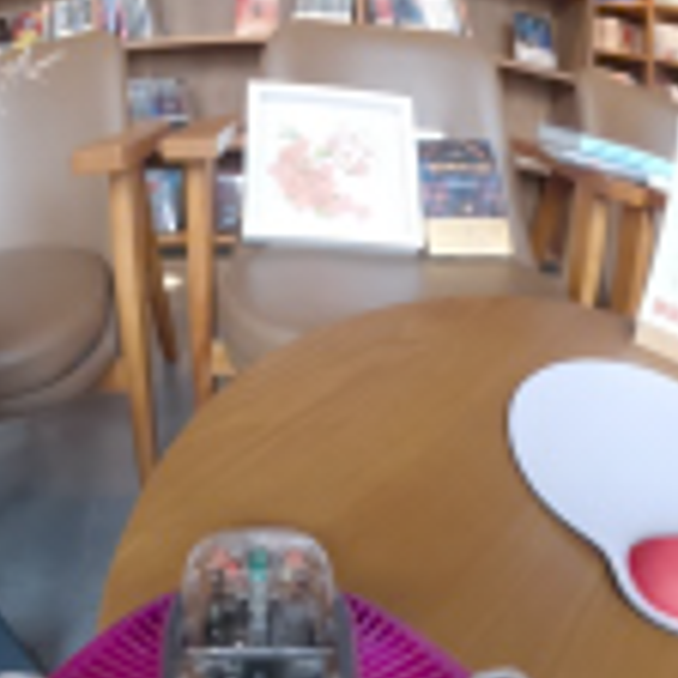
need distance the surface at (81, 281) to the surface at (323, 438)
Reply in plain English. As the crow flies, the surface at (81, 281) to the surface at (323, 438) is 56.9 cm.
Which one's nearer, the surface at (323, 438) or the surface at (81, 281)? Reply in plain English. In the comparison between the surface at (323, 438) and the surface at (81, 281), the closer to the camera is the surface at (323, 438).
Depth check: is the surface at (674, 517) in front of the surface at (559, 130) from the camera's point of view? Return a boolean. True
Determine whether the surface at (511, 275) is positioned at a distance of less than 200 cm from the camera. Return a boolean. True
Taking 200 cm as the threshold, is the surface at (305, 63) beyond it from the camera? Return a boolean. False
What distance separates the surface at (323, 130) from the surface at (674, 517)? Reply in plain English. From the surface at (323, 130) to the surface at (674, 517) it is 79.1 cm.
